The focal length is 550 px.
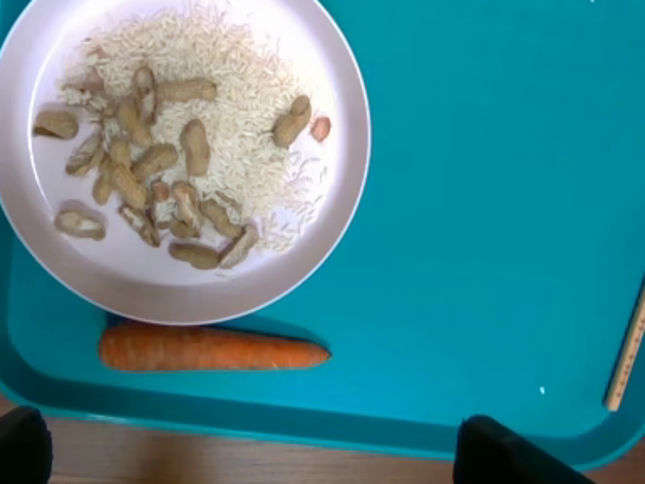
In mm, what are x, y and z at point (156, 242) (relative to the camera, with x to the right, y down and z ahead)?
(-88, 0, 281)

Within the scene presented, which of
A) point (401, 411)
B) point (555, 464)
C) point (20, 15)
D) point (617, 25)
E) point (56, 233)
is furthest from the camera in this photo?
point (401, 411)

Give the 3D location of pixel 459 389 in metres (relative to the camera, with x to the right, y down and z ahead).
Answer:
(0.085, 0.093, 0.355)

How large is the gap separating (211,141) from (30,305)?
13.8cm

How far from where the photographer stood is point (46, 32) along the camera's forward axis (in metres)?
0.24

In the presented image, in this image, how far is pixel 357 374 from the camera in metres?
0.34

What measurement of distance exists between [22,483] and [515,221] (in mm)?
301

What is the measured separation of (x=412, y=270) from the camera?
326mm

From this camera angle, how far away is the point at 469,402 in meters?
0.36

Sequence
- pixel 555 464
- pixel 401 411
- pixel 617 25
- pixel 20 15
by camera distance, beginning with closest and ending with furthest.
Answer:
pixel 555 464 < pixel 20 15 < pixel 617 25 < pixel 401 411

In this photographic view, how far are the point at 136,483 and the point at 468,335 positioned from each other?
8.86 inches

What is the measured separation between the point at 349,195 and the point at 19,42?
0.572 feet

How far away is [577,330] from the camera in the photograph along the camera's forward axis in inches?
14.15

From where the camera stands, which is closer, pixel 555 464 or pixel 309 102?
pixel 555 464

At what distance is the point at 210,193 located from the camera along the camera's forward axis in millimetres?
275

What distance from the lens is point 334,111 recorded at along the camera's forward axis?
0.28 m

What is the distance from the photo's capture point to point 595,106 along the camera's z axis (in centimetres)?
32.3

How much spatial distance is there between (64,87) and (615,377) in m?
0.37

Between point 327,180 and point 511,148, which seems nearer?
point 327,180

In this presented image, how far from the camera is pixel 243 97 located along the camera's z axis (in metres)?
0.27

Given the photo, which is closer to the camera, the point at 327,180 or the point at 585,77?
the point at 327,180

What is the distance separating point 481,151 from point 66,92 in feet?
0.73

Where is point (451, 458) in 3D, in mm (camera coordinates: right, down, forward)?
(80, 136, 353)
